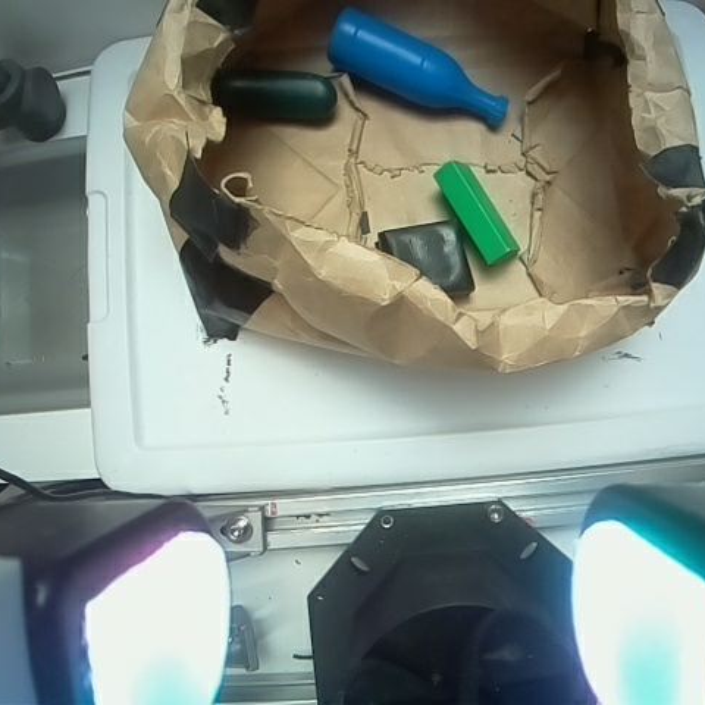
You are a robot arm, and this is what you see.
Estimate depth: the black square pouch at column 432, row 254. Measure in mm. 268 mm
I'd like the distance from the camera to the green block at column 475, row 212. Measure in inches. 10.6 in
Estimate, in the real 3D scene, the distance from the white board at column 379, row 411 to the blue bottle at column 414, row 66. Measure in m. 0.203 m
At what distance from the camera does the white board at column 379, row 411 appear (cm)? 28.8 cm
